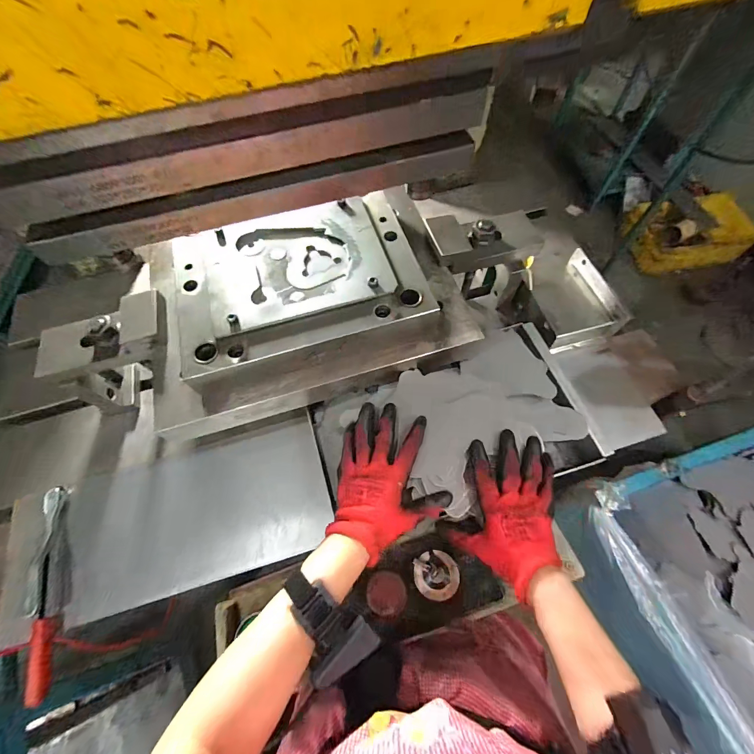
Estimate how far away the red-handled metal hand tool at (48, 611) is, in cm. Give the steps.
Edge pixels: (56, 487), (41, 703)
True size across the view ≈ 29.0 cm
Size in pixels = √((56 - 41)² + (703 - 487)²) = 217 px
Focal length ≈ 360 px
Depth = focal length × true size / size in pixels = 360 × 29.0 / 217 = 48.1 cm
